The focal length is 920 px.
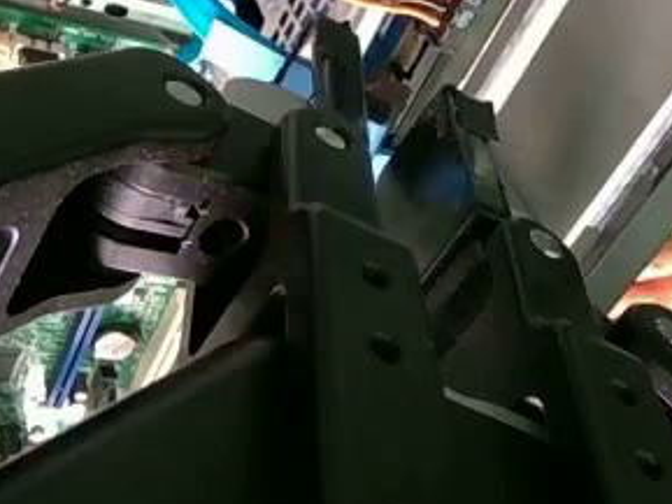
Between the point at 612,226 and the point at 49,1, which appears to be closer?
the point at 612,226

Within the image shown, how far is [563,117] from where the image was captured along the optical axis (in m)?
0.295

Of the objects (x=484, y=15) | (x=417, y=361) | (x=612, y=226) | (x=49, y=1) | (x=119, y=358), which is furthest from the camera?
(x=119, y=358)

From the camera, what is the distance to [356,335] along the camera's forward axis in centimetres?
8.4

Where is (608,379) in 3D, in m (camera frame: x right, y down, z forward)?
(0.028, 0.013, 0.096)

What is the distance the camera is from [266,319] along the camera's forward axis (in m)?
0.099

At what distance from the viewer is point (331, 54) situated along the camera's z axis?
0.492 feet

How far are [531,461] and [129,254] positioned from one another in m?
0.051

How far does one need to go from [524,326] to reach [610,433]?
2.1cm

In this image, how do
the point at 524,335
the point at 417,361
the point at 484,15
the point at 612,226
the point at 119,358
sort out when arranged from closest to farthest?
1. the point at 417,361
2. the point at 524,335
3. the point at 484,15
4. the point at 612,226
5. the point at 119,358

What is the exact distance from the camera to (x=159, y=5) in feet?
1.134

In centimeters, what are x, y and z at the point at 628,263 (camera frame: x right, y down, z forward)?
(8.3, 0.3, 26.2)

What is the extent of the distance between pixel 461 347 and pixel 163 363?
1.177 ft

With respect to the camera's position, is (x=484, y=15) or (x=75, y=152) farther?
(x=484, y=15)

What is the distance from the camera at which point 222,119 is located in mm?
111

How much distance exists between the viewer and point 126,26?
13.54 inches

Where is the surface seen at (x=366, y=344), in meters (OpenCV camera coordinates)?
(0.003, 0.008, 0.083)

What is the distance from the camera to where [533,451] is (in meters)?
0.091

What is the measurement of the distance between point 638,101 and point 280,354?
201 millimetres

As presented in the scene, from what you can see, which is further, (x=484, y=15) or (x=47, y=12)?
(x=47, y=12)

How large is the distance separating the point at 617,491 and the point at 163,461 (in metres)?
0.039

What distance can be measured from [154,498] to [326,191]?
0.048m

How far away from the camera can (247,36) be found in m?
0.154
